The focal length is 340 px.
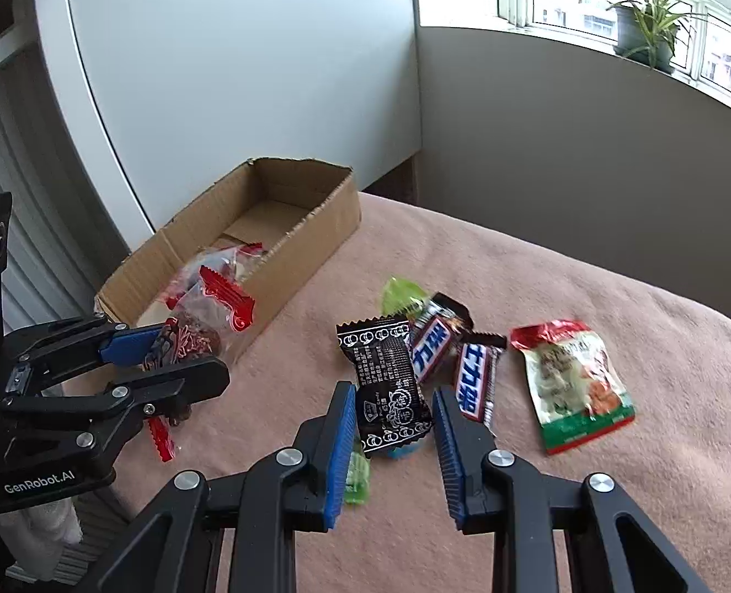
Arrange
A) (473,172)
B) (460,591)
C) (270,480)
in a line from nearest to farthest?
(270,480)
(460,591)
(473,172)

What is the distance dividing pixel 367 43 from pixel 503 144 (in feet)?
1.146

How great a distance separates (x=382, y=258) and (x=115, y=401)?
0.257m

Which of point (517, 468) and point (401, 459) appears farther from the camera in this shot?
point (401, 459)

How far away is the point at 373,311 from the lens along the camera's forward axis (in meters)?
0.276

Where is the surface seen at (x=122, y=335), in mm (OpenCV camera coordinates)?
(-123, 19, 139)

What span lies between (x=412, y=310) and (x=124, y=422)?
0.649ft

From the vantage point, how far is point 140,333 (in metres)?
0.145

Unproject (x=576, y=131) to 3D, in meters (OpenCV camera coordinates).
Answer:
(0.394, -0.321, 0.500)

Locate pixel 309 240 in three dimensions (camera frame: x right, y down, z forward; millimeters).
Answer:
(-48, -48, 286)

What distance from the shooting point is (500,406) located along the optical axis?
8.09 inches

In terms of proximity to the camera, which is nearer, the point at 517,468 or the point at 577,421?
the point at 517,468

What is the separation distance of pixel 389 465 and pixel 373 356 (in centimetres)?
11.1

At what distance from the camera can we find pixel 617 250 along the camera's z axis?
585 mm

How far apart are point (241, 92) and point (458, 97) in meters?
0.460

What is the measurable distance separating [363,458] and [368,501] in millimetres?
28

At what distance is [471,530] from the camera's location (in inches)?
2.48

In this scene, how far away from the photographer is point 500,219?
0.757 meters

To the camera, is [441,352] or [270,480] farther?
[441,352]

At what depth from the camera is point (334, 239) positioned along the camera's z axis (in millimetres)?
322

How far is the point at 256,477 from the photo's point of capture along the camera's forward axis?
0.069 metres

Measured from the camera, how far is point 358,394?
0.383 ft

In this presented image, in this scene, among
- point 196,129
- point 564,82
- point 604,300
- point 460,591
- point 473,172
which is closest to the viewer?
point 460,591
